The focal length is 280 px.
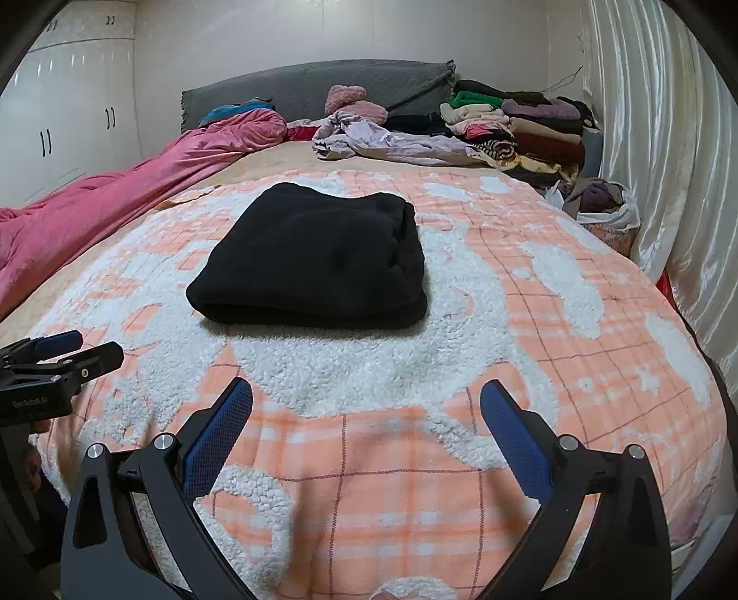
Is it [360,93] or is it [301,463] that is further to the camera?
[360,93]

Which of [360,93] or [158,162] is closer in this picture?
[158,162]

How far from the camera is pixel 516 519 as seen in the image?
0.105m

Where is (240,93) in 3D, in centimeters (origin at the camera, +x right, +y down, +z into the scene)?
(-97.4, -162.1, 156.6)

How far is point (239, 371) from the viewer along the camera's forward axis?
0.185 m

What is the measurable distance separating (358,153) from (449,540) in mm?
1038

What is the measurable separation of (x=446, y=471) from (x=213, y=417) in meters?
0.125

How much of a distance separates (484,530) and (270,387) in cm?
16.1

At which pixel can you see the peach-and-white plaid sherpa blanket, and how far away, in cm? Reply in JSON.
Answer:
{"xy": [415, 462], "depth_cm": 14.0}

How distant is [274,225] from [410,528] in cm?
26.9

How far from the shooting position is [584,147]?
3.840 feet

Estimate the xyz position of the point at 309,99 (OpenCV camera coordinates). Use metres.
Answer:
(-0.417, -1.469, 1.626)

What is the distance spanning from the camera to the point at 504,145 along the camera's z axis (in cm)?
128.6

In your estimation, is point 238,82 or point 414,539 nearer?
point 414,539

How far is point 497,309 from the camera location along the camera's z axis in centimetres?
22.7

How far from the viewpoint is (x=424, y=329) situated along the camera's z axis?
21.3cm

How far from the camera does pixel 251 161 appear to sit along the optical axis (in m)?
1.011

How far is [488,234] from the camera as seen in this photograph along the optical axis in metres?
0.358
